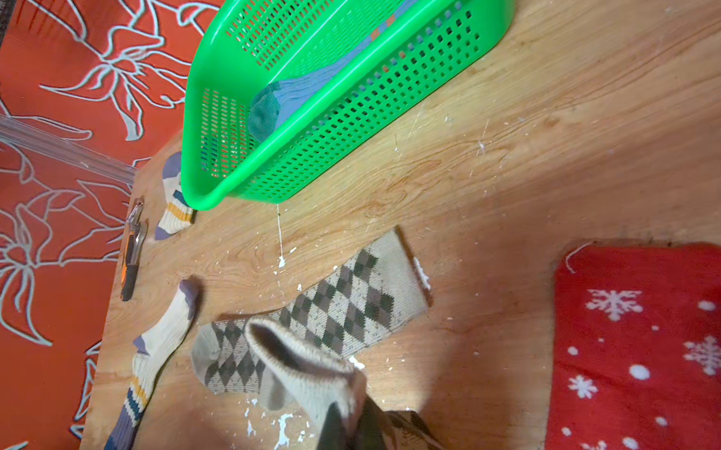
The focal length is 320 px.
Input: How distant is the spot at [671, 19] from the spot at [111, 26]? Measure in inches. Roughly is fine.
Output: 28 in
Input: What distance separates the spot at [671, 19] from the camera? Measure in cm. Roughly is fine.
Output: 20 cm
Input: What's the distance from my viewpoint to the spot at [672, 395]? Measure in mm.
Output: 153 mm
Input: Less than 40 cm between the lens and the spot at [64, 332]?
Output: No
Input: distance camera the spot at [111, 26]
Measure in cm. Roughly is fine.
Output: 53 cm
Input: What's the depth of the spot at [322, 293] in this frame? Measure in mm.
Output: 309 mm
